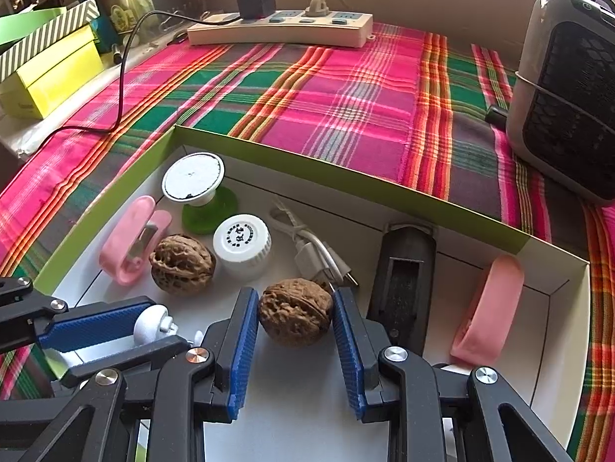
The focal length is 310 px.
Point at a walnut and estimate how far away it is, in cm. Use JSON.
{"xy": [294, 310], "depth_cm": 10.9}
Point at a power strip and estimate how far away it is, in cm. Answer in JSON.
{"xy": [279, 28], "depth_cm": 32.1}
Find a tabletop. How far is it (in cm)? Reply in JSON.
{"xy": [343, 101], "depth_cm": 23.1}
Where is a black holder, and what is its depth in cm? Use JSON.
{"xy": [403, 278], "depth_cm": 11.4}
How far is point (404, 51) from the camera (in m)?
0.296
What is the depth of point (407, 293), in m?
0.111
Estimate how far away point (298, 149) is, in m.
0.200
